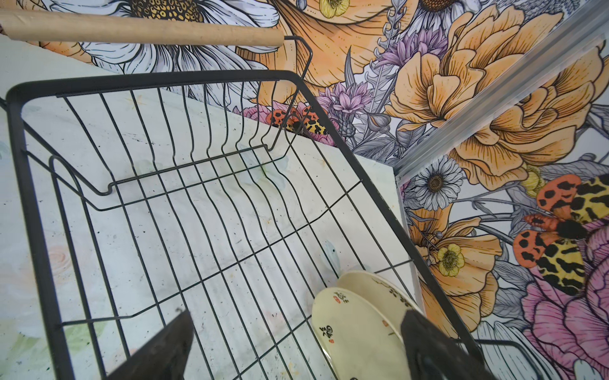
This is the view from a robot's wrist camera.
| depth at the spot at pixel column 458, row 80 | 393 mm. |
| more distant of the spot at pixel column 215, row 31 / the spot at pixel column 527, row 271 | The spot at pixel column 527, row 271. |
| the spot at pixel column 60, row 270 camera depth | 258 mm. |
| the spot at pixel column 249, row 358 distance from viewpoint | 285 mm. |
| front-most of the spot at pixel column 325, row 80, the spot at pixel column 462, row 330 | The spot at pixel column 462, row 330. |
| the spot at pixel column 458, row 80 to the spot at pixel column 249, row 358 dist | 554 mm. |
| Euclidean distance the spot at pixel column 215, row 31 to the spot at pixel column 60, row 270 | 321 mm. |
